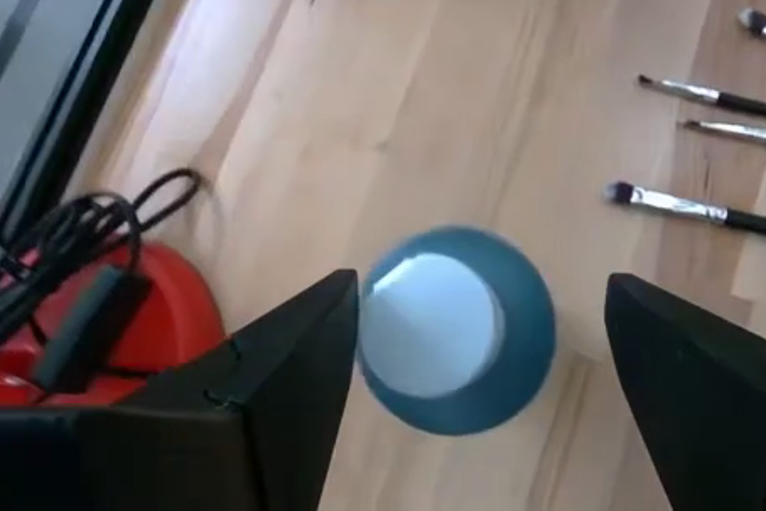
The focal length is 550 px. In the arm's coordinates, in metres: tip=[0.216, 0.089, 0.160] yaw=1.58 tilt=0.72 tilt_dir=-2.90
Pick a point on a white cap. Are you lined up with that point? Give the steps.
White cap: at (432, 319)
Going straight down, the gripper lands at: (484, 307)
Gap right in the image ≈ -0.010 m
Gap up in the image ≈ -0.003 m
Image right, in the arm's axes = (cos(yaw), sin(yaw)) = (cos(1.58), sin(1.58)) = (-0.009, 1.000)
Image up, in the arm's axes = (-sin(yaw), cos(yaw)) = (-1.000, -0.009)
Move = gap right · image right + gap up · image up = -0.010 · (-0.009, 1.000) + (-0.003) · (-1.000, -0.009) = (0.003, -0.010) m
New position = tip + move = (0.216, 0.089) + (0.003, -0.010) = (0.219, 0.079) m
Length of the move = √(0.003² + (-0.010)²) = 0.010 m
Lined up (within 0.02 m)? 0.010 < 0.02, so yes
